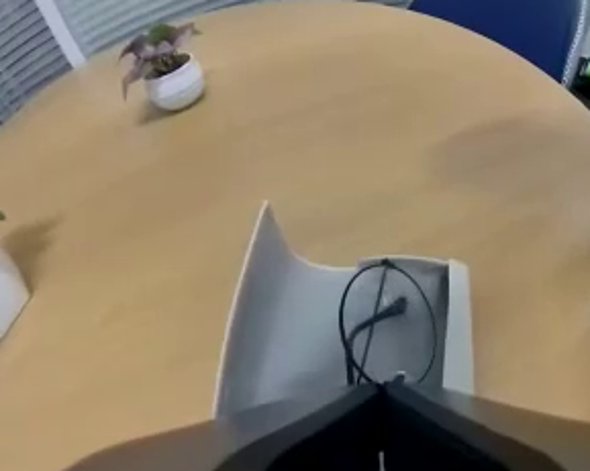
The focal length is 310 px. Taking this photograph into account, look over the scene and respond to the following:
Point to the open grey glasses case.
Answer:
[270,331]

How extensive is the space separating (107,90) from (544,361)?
0.584m

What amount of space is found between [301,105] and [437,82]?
14.1 centimetres

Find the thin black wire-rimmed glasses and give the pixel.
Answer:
[392, 319]

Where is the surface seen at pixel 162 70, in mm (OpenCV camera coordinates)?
(-137, -161, 287)

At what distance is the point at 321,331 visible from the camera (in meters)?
0.163

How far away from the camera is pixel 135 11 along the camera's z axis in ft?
1.824

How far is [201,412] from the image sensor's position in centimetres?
15.5

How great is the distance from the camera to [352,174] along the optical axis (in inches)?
8.71

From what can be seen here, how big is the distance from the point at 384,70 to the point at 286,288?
0.259 metres

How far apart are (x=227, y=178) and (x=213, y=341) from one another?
5.01 inches

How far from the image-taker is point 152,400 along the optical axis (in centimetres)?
16.5

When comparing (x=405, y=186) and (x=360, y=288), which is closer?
(x=360, y=288)

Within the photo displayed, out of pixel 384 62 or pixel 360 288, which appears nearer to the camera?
pixel 360 288

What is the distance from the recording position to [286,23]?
426mm

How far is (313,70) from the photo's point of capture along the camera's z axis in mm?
321

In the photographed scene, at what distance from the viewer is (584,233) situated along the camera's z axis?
0.148m

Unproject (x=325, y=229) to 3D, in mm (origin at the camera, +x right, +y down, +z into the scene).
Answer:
(19, -4, 200)
